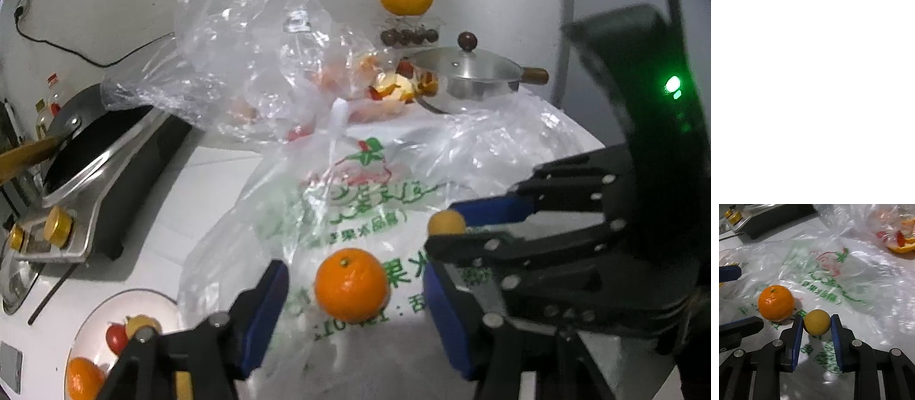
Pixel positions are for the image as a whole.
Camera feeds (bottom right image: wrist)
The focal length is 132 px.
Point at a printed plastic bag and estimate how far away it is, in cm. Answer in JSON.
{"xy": [839, 280], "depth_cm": 14.9}
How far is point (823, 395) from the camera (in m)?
0.095
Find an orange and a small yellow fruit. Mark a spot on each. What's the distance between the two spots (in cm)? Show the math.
Orange: pixel (775, 303), depth ≈ 13.8 cm
Small yellow fruit: pixel (817, 322), depth ≈ 11.2 cm
Difference across the image ≈ 4.6 cm
Depth difference = 13.8 - 11.2 = 2.6 cm
Straight-line distance = sqrt(difference across the image^2 + depth difference^2) = sqrt(4.6^2 + 2.6^2) = 5.3 cm
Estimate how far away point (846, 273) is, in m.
0.139
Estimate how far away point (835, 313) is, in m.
0.159
